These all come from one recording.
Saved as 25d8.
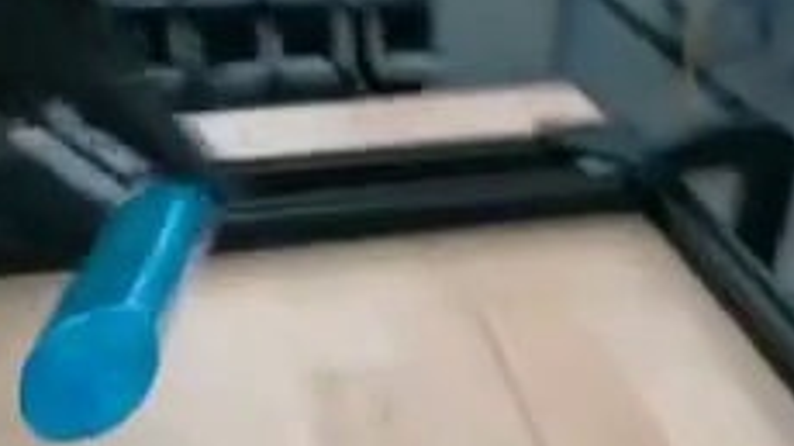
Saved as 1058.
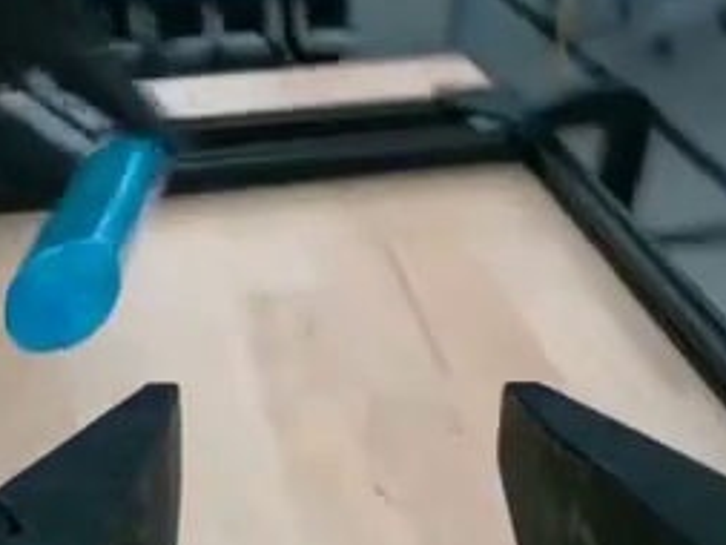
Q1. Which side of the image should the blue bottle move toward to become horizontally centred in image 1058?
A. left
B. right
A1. B.

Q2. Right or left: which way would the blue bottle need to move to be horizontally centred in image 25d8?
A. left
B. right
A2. B.

